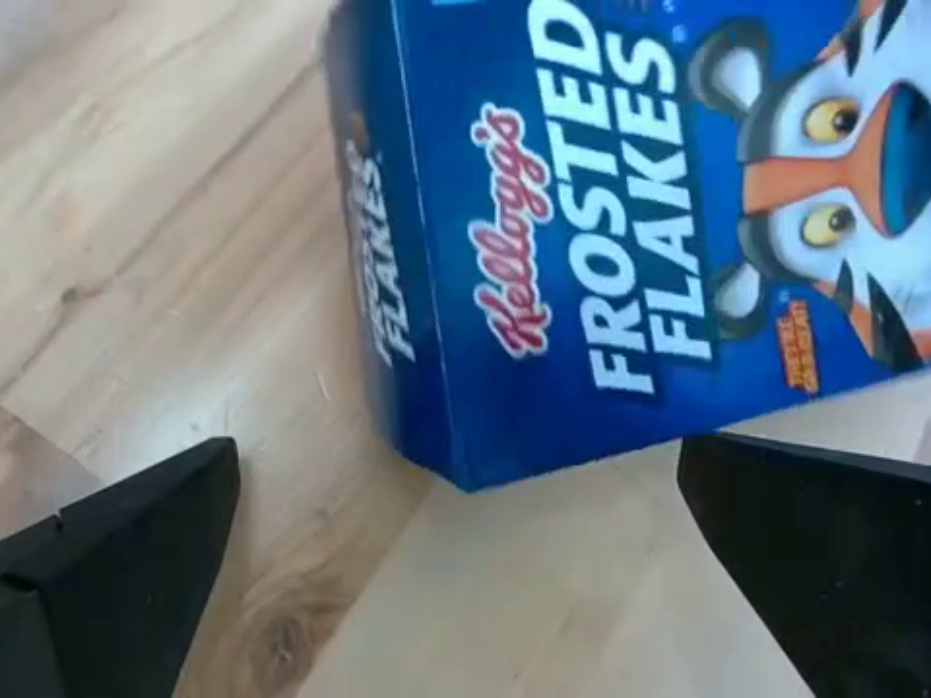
the box at x=675, y=190 position wrt fingertips ... right: 1.2 inches, then up: 1.8 inches, then back: 0.1 inches
